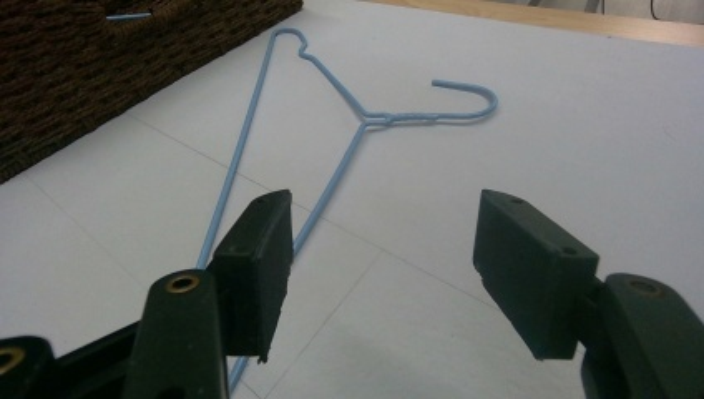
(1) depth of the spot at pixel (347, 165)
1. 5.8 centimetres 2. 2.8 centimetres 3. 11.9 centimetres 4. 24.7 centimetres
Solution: 4
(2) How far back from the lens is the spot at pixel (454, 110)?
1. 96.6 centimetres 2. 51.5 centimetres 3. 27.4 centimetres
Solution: 3
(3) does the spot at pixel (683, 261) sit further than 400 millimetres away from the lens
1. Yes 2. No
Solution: 2
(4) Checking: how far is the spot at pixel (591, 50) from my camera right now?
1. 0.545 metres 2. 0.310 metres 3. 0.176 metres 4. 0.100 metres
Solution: 2
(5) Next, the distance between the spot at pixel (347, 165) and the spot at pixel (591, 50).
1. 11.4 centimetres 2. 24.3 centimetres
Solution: 2
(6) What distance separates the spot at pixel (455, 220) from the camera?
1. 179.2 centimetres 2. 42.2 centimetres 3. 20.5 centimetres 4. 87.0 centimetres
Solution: 3
